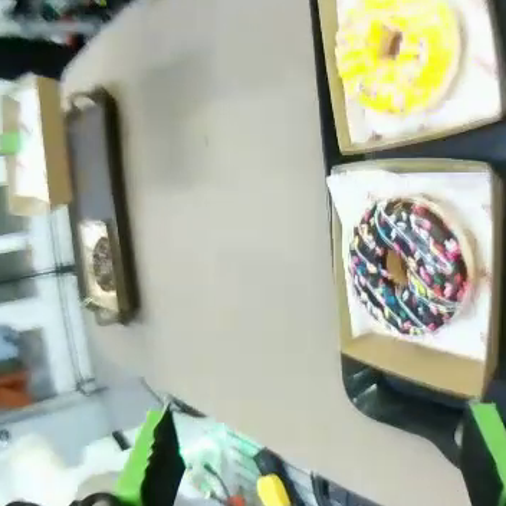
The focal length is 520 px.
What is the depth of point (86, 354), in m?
4.026
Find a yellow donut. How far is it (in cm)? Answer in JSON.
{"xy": [398, 39], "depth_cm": 30.0}
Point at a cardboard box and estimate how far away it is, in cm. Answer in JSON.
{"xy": [30, 107], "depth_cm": 46.0}
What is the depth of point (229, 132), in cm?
51.5
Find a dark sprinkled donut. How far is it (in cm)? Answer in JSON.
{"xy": [404, 226], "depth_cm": 32.2}
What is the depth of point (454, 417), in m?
0.359
